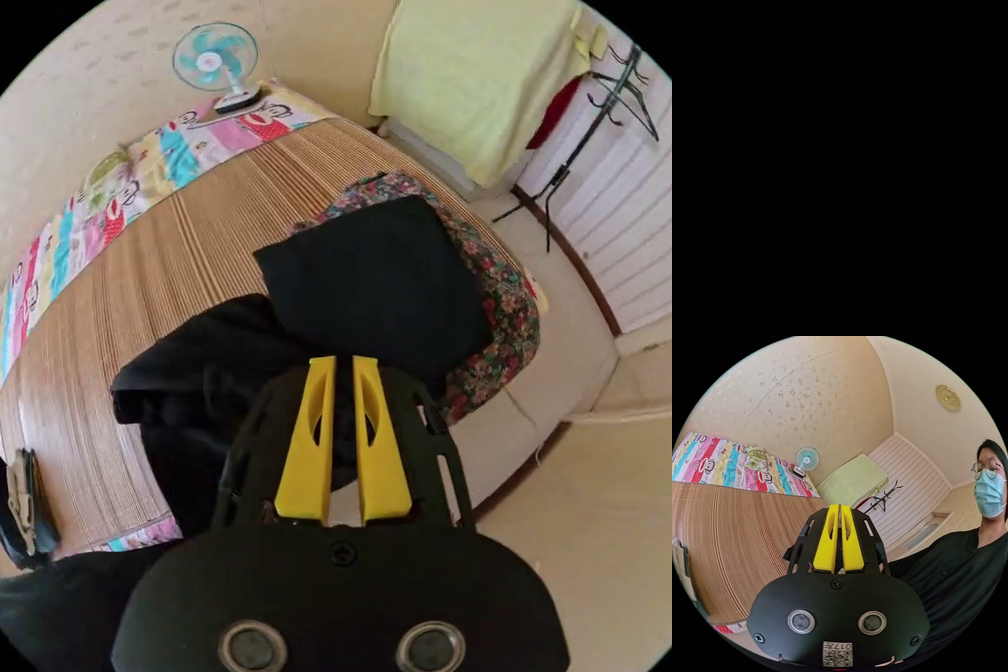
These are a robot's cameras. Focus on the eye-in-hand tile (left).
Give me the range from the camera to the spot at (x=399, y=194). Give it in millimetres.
Its depth is about 410 mm.
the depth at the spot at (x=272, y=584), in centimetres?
The camera is 3.2 cm from the spot at (x=272, y=584).
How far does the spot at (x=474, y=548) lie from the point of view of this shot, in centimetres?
About 3.6 cm.
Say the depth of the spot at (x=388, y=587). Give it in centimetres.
Maybe 3.1 cm.
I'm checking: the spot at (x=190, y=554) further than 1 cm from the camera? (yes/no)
yes
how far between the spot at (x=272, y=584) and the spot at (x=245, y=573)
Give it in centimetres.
About 0.7 cm apart.
